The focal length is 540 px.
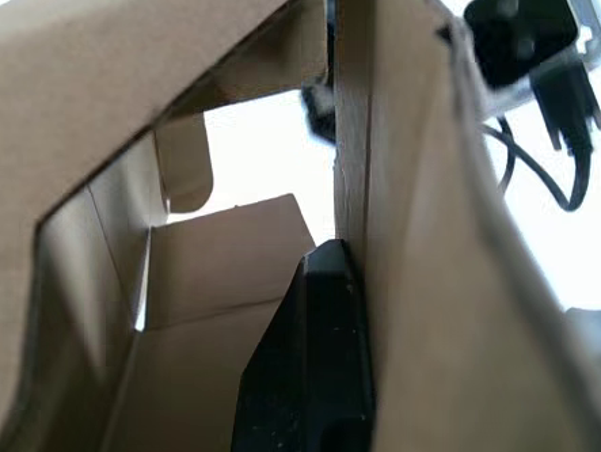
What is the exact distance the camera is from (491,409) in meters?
0.045

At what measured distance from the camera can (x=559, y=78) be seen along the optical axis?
18.0 centimetres

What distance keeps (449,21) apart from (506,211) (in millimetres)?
22

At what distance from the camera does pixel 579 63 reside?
17.5 centimetres

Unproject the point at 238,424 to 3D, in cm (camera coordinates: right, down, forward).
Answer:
(-0.7, 2.2, 6.1)

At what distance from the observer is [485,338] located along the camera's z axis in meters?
0.046

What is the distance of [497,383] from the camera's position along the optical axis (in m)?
0.044

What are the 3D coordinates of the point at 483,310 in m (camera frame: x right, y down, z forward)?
(0.016, 0.007, 0.046)

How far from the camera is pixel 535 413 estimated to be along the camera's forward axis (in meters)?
0.041

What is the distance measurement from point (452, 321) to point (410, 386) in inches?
0.43

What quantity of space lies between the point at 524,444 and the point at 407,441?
0.054ft

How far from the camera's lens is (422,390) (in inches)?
2.15

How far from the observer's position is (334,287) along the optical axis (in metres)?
0.075

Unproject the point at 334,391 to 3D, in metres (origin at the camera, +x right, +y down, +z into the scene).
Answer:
(0.004, 0.019, 0.062)

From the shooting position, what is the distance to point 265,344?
69mm
